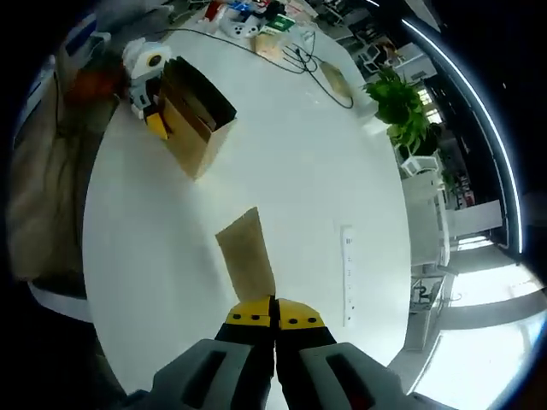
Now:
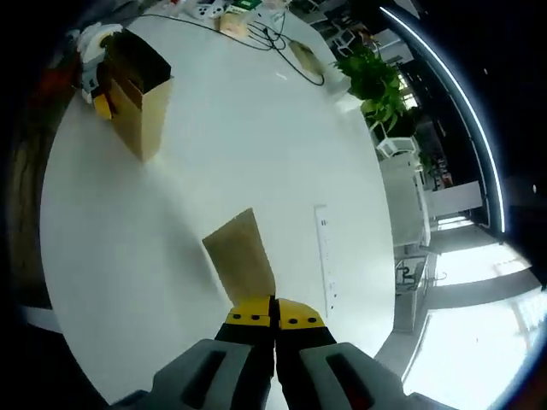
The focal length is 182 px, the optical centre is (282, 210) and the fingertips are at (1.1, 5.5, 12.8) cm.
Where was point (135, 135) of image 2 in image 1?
[192, 158]
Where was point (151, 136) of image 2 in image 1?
[207, 160]
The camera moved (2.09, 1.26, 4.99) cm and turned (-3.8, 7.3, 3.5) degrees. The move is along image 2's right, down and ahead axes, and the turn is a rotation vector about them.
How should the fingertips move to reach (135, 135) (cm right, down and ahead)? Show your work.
Same point in image 1: (192, 158)
Lens distortion: too large to triangulate
Depth ≈ 15.0 cm
Right of the camera ≈ -17.6 cm
Down from the camera ≈ -9.1 cm
Offset = (right, down, depth) - fingertips = (-17.6, -9.1, 15.0) - (1.1, 5.5, 12.8) = (-18.7, -14.6, 2.2) cm
Between the fingers? no
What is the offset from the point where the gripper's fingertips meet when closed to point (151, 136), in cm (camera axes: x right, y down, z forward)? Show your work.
Same point in image 1: (207, 160)
Lens distortion: too large to triangulate
Depth ≈ 16.7 cm
Right of the camera ≈ -16.1 cm
Down from the camera ≈ -9.2 cm
Offset = (right, down, depth) - fingertips = (-16.1, -9.2, 16.7) - (1.1, 5.5, 12.8) = (-17.2, -14.7, 3.9) cm
Between the fingers? no
